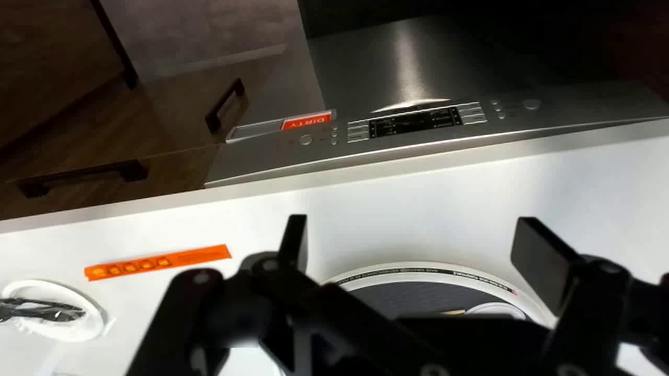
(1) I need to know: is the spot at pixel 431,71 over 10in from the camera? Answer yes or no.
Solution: Yes
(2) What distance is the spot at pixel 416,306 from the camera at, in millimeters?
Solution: Close to 548mm.
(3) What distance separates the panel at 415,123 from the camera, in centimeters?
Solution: It's roughly 51.3cm from the lens.
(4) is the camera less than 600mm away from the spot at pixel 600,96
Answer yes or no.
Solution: Yes
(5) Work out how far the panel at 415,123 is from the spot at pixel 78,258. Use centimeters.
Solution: roughly 51.5cm
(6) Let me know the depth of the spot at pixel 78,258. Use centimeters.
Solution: Somewhere near 55.3cm.
